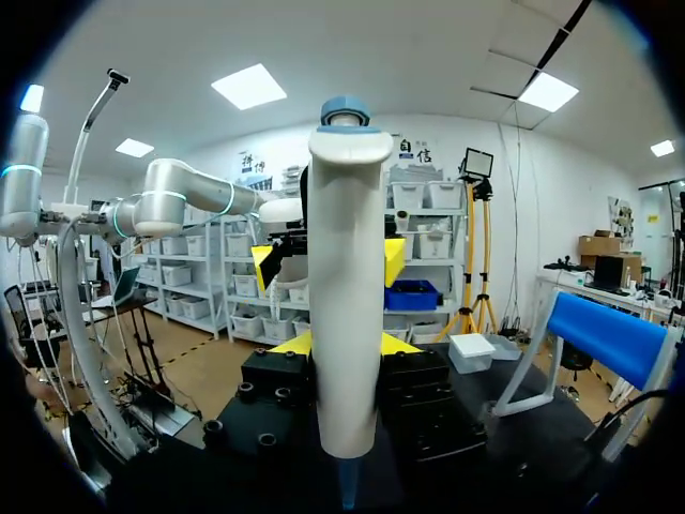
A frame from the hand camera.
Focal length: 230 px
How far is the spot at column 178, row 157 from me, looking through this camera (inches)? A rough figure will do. About 115 in from the camera.
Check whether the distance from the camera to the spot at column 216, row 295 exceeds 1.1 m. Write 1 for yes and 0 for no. 1
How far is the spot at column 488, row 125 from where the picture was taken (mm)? About 2079 mm from the camera.
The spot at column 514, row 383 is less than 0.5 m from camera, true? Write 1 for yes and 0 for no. 1
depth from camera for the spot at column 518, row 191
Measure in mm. Somewhere near 2056 mm.
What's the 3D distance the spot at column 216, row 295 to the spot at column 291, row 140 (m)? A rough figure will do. 2.15 m
